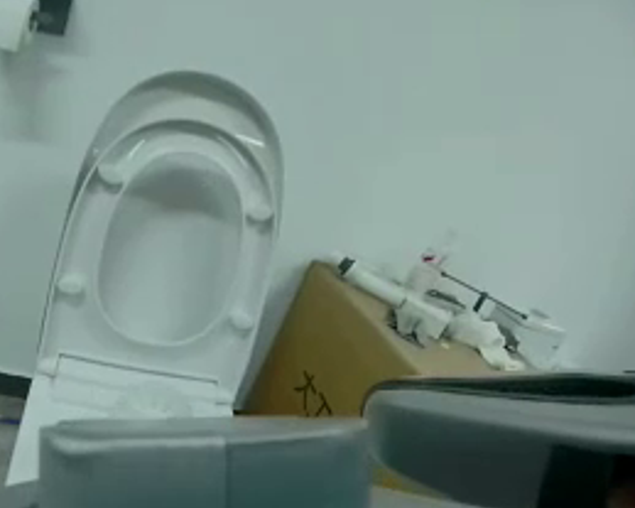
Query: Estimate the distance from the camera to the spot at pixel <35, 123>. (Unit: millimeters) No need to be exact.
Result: 627 millimetres
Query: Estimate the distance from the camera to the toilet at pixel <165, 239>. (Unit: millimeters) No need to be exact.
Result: 613 millimetres
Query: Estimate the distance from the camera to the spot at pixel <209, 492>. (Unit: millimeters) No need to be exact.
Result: 57 millimetres
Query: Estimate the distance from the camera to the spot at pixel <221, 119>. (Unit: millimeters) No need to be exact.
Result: 596 millimetres
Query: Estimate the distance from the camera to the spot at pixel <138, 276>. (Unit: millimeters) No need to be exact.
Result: 597 millimetres
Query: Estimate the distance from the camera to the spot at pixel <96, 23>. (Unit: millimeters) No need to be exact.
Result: 622 millimetres
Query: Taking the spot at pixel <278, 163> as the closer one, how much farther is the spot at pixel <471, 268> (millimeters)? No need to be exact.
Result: 636 millimetres
